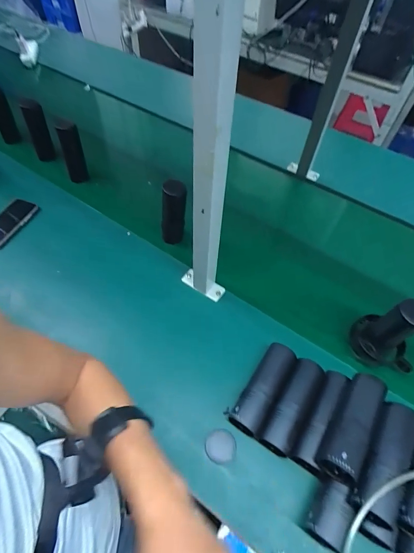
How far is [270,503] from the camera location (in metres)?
0.47

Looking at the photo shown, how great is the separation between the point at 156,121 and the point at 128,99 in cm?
15.9

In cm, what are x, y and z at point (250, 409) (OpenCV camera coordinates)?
(7.2, 22.2, 50.4)

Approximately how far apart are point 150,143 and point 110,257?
0.73 m

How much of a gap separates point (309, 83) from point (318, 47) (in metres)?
0.30

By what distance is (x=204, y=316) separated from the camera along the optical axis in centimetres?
70.2

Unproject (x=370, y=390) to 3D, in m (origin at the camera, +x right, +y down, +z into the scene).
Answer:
(0.265, 0.185, 0.489)

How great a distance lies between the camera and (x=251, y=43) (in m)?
1.62

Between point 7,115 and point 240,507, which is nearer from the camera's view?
point 240,507

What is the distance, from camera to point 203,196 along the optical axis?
47.9 cm

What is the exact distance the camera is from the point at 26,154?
1.04 m

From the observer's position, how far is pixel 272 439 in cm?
47.9

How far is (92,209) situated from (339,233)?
0.81 m

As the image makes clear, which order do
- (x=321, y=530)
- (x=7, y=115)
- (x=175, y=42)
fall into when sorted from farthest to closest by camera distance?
(x=175, y=42), (x=7, y=115), (x=321, y=530)

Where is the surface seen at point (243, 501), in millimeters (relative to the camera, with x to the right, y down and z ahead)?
(56, 349, 469)

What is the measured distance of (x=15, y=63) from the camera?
1429mm

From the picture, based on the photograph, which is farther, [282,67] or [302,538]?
[282,67]

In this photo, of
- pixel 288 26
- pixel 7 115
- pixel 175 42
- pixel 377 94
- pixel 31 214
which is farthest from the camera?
pixel 175 42

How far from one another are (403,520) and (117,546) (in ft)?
1.27

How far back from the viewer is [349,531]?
39.7cm

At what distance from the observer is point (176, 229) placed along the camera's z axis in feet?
2.44

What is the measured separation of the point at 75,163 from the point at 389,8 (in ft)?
4.76

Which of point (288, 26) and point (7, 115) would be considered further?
point (288, 26)
